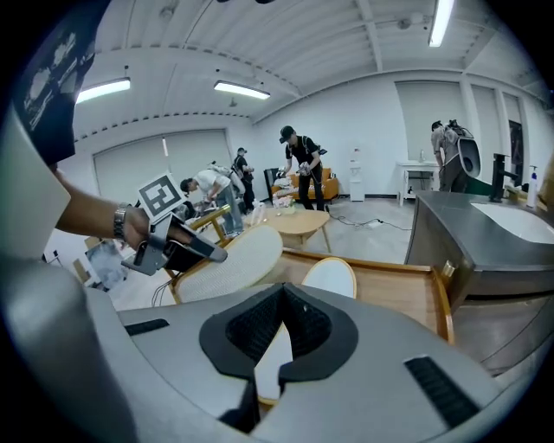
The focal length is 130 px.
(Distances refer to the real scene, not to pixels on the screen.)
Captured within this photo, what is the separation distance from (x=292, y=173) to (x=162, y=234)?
3.914 meters

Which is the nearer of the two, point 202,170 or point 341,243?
point 341,243

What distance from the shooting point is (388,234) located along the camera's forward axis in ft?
4.391

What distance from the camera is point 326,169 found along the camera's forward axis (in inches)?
116.28

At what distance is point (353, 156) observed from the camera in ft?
7.697

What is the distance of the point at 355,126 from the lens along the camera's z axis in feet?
7.294

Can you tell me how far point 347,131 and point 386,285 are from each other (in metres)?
3.261

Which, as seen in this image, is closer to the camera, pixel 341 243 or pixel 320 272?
pixel 320 272

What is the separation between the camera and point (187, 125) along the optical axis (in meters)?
2.339

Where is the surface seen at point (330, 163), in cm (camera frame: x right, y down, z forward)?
(115.0, -140.2, 292.8)

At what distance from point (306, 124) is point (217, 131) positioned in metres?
2.527

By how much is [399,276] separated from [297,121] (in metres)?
3.853

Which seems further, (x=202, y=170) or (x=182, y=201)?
(x=202, y=170)

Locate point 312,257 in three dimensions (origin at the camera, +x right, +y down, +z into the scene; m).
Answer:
(0.078, 0.093, 0.329)

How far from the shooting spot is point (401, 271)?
0.208m

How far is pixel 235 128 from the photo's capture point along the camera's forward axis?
3.319m

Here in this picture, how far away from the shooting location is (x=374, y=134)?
2067 millimetres

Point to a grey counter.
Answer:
(486, 242)
